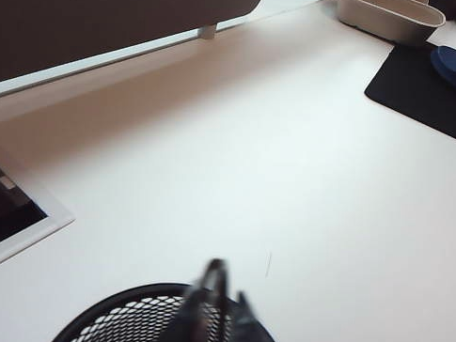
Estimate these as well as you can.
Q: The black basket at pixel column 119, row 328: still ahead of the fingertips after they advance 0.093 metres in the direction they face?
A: No
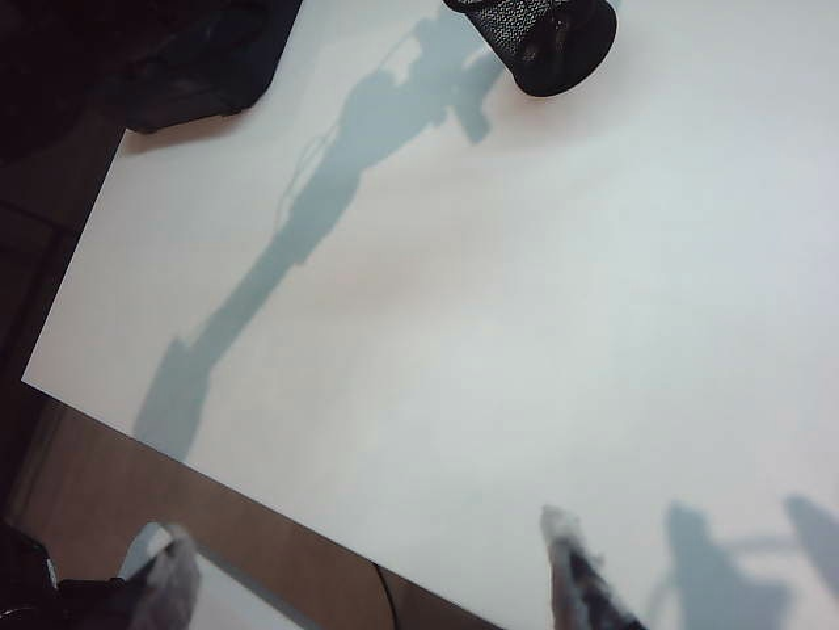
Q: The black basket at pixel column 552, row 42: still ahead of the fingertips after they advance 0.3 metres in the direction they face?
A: Yes
